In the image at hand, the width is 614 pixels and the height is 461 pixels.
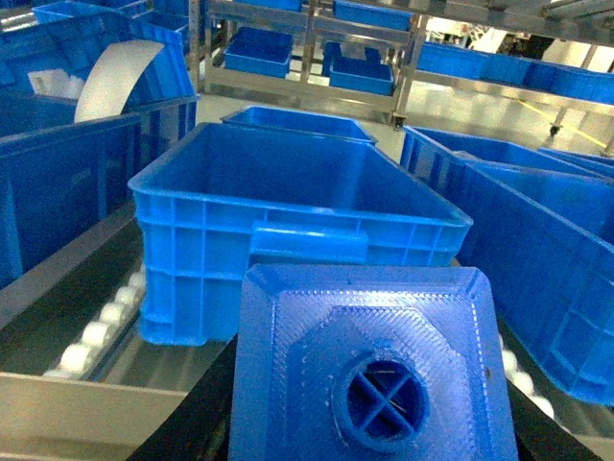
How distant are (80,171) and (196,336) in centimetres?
31.3

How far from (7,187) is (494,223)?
61.5 centimetres

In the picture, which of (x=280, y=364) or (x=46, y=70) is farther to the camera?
(x=46, y=70)

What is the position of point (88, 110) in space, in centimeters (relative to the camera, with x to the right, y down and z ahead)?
(-37.9, -21.6, 64.5)

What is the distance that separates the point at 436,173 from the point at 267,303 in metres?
0.87

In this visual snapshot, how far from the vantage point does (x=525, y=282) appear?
48.6 cm

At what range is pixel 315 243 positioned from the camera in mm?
331

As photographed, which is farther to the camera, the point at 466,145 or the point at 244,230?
the point at 466,145

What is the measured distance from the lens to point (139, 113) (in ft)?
2.18

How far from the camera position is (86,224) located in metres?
0.57

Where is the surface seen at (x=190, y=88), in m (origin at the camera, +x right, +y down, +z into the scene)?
(-0.333, -0.404, 1.032)

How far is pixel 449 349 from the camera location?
0.207 ft

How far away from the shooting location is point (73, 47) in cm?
68.4

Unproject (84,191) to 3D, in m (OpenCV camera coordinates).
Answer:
(-0.327, -0.068, 0.547)

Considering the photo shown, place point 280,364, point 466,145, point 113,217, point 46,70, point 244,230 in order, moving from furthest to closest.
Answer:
point 466,145
point 46,70
point 113,217
point 244,230
point 280,364

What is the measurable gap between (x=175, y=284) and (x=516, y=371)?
38.9 cm

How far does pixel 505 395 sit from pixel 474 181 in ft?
2.18

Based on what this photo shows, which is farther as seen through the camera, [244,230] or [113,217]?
[113,217]

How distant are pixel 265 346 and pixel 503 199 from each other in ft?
1.91

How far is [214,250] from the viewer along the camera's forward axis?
33.9cm

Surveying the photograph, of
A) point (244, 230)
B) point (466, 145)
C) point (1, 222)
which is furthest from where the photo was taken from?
point (466, 145)

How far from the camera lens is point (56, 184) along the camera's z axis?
47.5 cm

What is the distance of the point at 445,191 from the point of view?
0.80 meters
